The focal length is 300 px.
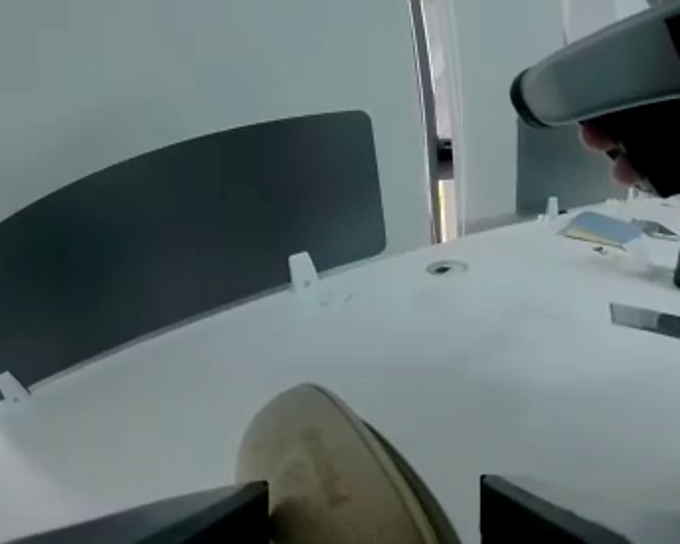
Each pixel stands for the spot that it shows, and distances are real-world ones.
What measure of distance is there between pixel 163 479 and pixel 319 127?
466mm

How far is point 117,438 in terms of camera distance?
0.782 feet

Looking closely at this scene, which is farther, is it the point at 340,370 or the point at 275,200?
the point at 275,200

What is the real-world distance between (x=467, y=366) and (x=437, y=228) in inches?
25.97

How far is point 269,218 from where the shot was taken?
45.3cm

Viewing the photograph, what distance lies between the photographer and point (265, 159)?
0.429 metres

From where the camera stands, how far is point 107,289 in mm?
386

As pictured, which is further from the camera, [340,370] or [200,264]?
[200,264]

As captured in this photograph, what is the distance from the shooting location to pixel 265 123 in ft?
1.369

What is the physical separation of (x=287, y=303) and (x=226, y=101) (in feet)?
1.374

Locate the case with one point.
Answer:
(344, 533)

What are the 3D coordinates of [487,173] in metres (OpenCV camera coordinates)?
(0.425, -0.310, 0.830)

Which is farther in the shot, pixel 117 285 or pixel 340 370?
pixel 117 285

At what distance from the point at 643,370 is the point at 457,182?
0.780 meters

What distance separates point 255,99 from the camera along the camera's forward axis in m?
0.576

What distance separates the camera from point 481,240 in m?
0.578

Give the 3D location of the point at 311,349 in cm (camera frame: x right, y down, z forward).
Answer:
(-3.3, 8.4, 32.3)

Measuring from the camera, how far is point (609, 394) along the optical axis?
0.172 metres
